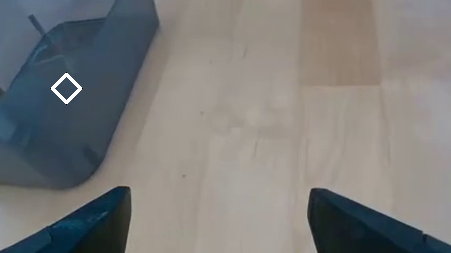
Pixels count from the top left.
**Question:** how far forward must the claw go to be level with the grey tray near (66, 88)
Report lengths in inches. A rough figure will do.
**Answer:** 3 inches

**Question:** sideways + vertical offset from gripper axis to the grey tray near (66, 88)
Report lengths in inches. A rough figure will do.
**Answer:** left by 3 inches; up by 1 inch

